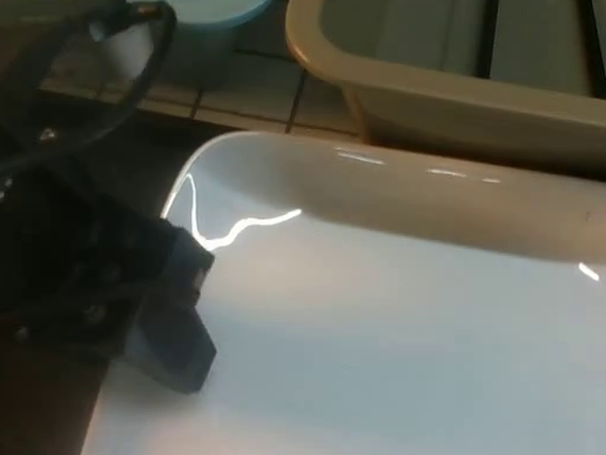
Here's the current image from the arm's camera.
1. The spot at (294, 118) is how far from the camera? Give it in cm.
52.0
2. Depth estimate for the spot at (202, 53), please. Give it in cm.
48.8
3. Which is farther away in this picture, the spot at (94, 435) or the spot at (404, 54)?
spot at (404, 54)
